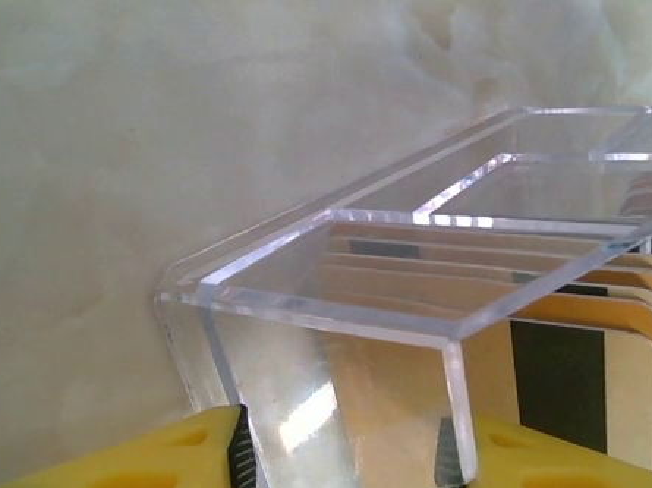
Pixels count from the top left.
Q: Would you say the spot at pixel column 261, row 13 lies more than 70 mm from where the camera is?
A: Yes.
Q: Distance from the spot at pixel column 324, row 145 to the spot at pixel column 490, row 131, in mm? Just the number.
A: 46
Q: The spot at pixel column 355, row 74 is how far from the camera, in mm? Just the number.
A: 106
Q: Does the camera see the spot at pixel column 52, row 274 at a greater distance than the spot at pixel column 605, row 104?
A: No.
Q: Range to the spot at pixel column 466, row 28, in mm? Just the number.
A: 122
